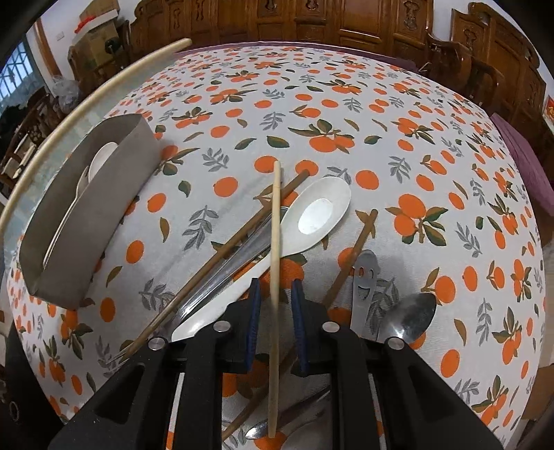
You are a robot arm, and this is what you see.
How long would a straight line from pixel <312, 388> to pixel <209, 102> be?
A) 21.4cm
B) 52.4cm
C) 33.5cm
C

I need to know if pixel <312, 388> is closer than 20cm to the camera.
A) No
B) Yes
B

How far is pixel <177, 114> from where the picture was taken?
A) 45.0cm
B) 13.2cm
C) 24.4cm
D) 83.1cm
C

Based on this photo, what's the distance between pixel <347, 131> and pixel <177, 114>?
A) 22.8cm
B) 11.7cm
A

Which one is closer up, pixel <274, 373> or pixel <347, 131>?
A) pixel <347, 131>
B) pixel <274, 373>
B

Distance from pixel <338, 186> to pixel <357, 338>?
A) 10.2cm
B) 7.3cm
A

